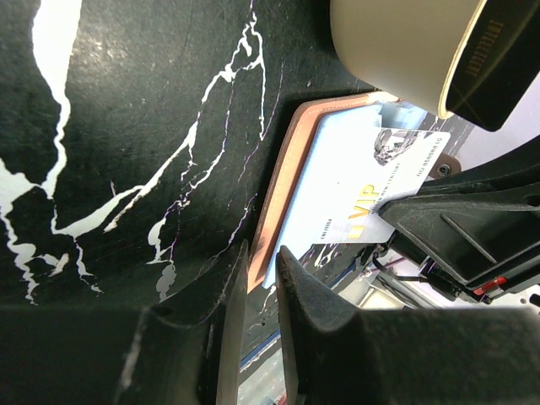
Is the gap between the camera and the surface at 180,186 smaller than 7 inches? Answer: yes
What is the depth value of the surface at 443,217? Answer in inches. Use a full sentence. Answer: The depth of the surface at 443,217 is 7.8 inches.
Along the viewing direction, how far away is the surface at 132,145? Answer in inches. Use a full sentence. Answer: Seen from the camera, the surface at 132,145 lies at a depth of 3.0 inches.
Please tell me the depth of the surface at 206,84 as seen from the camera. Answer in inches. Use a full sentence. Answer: The distance from the camera to the surface at 206,84 comes out to 3.3 inches.
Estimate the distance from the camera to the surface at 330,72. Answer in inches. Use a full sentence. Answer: The surface at 330,72 lies at roughly 4.9 inches from the camera.
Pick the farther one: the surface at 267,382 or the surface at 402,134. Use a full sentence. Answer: For the surface at 267,382 versus the surface at 402,134, the deeper object is the surface at 267,382.
